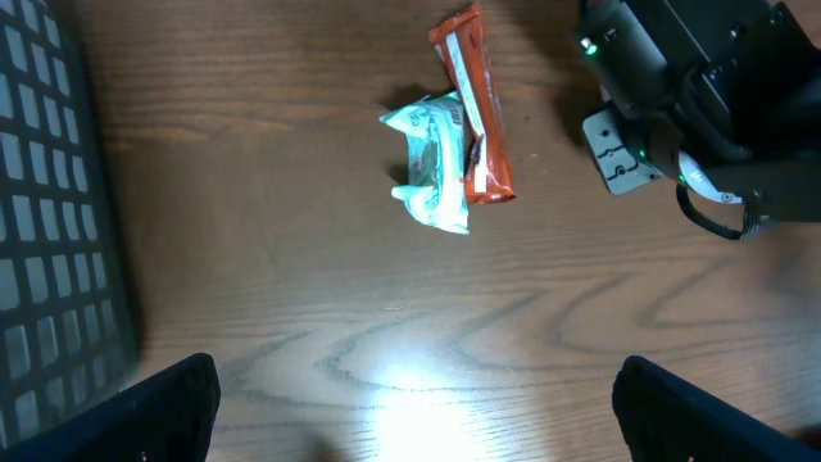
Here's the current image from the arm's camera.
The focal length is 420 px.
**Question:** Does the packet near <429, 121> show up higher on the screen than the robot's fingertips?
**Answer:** yes

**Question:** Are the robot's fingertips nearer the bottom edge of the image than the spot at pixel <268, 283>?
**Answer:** yes

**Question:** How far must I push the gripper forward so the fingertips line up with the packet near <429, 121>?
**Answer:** roughly 27.1 cm

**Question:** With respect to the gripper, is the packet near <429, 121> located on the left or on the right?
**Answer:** right

